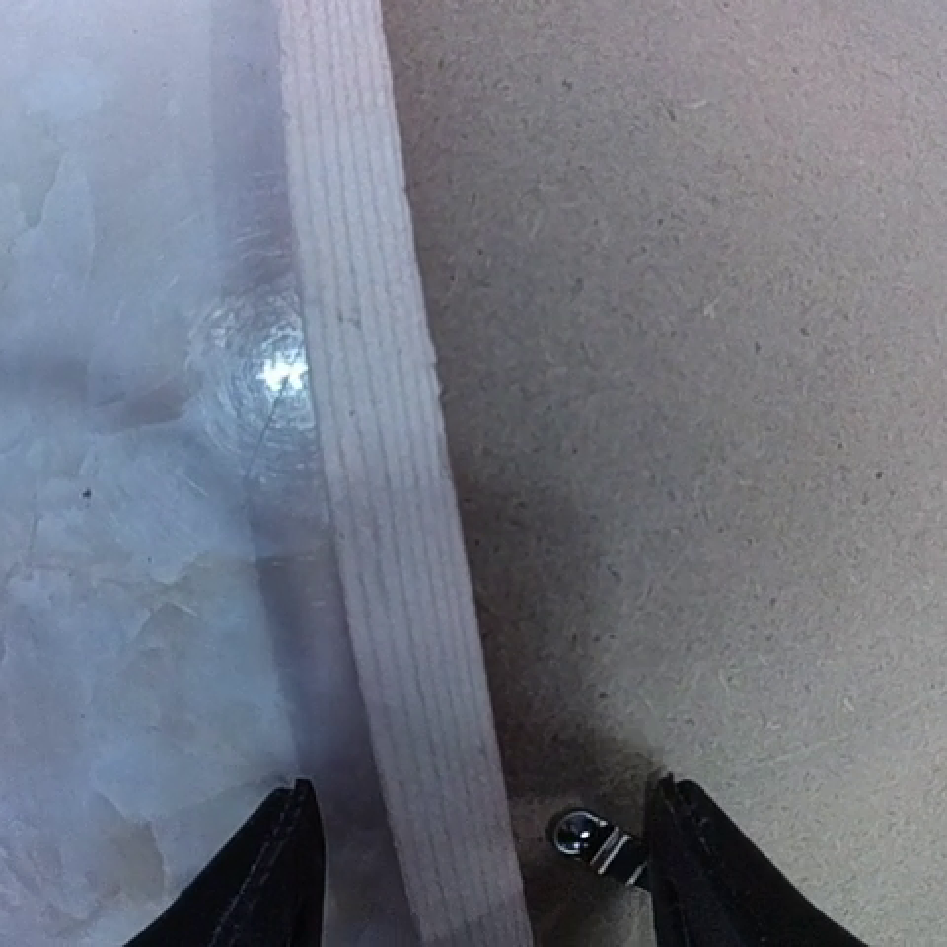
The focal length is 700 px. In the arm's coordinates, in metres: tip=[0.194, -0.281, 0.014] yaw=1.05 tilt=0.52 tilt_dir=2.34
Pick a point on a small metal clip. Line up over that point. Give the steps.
Small metal clip: pixel (588, 837)
Going straight down, the gripper lands at: (483, 819)
Gap right in the picture ≈ 0.017 m
Gap up in the picture ≈ -0.005 m
Picture right, in the arm's axes = (cos(yaw), sin(yaw)) = (cos(1.05), sin(1.05)) = (0.498, 0.867)
Picture up, in the arm's axes = (-sin(yaw), cos(yaw)) = (-0.867, 0.498)
Move = gap right × picture right + gap up × picture up = 0.017 × (0.498, 0.867) + (-0.005) × (-0.867, 0.498) = (0.013, 0.012) m
Target = tip + move = (0.194, -0.281) + (0.013, 0.012) = (0.207, -0.269) m
Distance to move = √(0.013² + 0.012²) = 0.018 m
Already lined up (within 0.02 m)? 0.018 < 0.02, so yes
